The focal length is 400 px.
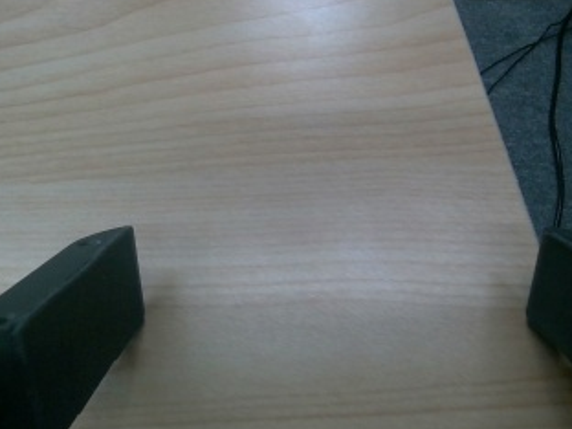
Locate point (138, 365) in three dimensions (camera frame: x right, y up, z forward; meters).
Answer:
(-0.033, -0.034, 0.091)

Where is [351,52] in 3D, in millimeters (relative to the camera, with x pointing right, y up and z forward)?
(22, 55, 133)

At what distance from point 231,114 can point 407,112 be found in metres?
0.054

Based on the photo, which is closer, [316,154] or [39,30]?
[316,154]

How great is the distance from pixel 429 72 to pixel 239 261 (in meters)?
0.087

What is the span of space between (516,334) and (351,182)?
0.055m

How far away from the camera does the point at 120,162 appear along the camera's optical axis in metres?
0.116

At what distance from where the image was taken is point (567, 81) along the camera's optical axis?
99.6cm

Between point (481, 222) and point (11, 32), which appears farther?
point (11, 32)

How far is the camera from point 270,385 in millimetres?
88

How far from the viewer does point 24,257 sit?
0.104m

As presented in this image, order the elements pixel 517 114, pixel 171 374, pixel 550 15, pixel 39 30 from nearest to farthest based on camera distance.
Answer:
1. pixel 171 374
2. pixel 39 30
3. pixel 517 114
4. pixel 550 15

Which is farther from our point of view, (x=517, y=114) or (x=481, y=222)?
(x=517, y=114)

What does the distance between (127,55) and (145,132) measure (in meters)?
0.035

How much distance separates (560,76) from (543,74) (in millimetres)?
41

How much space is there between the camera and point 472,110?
0.121 m

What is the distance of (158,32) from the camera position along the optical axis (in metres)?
0.141

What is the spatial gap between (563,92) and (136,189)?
1.186 meters

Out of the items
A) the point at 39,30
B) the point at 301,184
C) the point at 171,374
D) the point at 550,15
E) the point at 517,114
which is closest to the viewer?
the point at 171,374

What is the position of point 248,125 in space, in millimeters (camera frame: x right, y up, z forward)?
(-11, 27, 121)

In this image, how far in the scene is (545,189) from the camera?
862 mm

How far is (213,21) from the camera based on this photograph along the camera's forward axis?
0.142 meters

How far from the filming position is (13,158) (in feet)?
0.389
